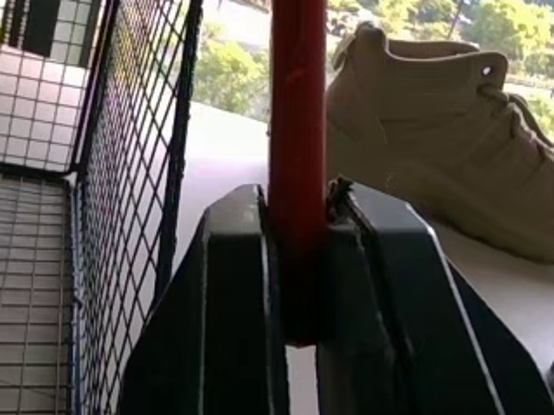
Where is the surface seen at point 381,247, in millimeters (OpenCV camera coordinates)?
(11, 4, 75)

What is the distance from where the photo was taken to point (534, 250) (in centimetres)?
54.0

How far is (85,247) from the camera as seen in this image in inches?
12.64

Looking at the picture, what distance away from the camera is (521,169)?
1.687 feet

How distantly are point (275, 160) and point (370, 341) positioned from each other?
0.083 feet

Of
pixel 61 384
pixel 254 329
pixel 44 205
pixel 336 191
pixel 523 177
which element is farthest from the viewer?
pixel 523 177

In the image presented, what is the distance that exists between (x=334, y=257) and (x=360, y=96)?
0.439m

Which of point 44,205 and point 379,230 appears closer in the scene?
point 379,230

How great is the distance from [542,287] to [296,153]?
0.472 m

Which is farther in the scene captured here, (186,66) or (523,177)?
(523,177)

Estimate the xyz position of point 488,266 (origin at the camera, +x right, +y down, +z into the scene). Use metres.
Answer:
(0.152, 0.041, 0.512)

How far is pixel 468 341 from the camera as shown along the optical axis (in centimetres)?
6.7

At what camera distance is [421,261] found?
0.243 feet

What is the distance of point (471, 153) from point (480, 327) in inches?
18.16

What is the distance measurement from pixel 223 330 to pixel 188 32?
124 millimetres

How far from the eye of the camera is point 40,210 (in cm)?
36.2

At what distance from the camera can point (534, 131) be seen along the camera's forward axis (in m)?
0.521

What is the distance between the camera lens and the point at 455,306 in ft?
0.228

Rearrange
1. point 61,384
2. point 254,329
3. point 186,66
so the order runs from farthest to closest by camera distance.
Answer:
1. point 61,384
2. point 186,66
3. point 254,329

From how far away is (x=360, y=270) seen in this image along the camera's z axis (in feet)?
0.242

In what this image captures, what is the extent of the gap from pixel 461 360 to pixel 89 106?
1.142 ft

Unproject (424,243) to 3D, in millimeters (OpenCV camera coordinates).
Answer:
(16, 4, 77)
